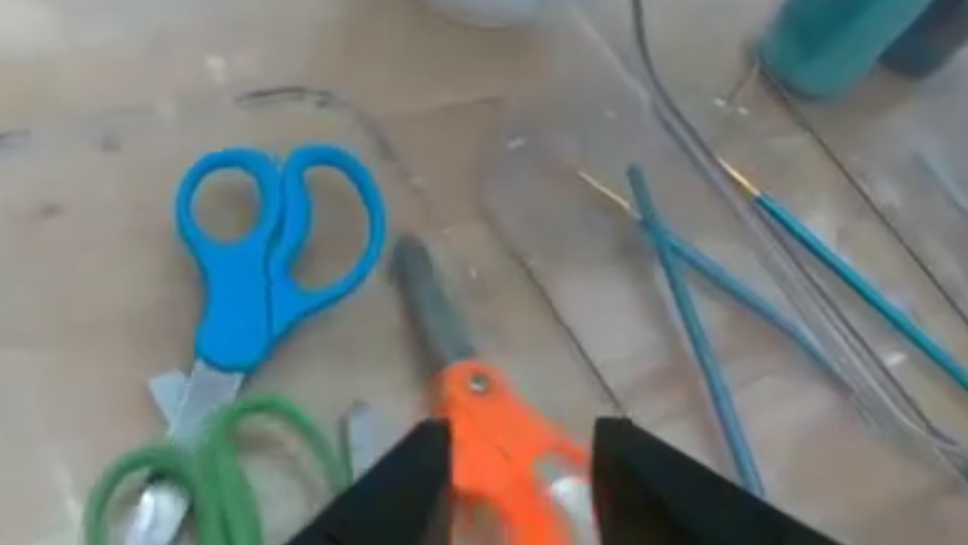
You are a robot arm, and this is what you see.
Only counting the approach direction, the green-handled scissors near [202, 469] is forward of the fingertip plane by 6.4 centimetres.
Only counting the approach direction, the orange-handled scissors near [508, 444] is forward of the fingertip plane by 9.1 centimetres.
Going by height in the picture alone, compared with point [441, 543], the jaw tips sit higher.
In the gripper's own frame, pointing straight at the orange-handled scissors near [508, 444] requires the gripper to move down.
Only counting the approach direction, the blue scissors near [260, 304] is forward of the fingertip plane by 9.6 centimetres.
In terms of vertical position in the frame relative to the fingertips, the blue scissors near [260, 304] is further up.
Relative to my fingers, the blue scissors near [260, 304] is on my left.
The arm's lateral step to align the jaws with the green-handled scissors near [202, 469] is 6.5 centimetres to the left.
